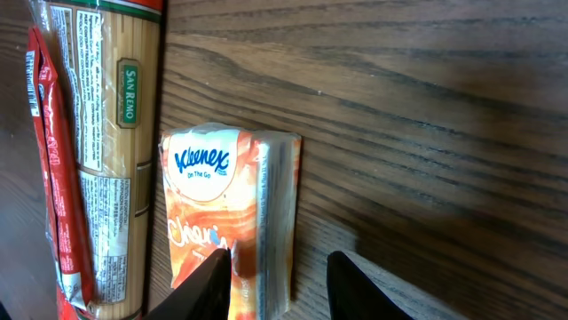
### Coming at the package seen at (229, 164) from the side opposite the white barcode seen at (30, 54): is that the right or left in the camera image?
right

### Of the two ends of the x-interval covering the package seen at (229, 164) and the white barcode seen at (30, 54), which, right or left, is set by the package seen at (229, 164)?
right

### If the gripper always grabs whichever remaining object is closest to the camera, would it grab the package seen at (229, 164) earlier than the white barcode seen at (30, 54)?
yes

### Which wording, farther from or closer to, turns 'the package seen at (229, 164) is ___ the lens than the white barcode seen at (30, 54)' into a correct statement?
closer to

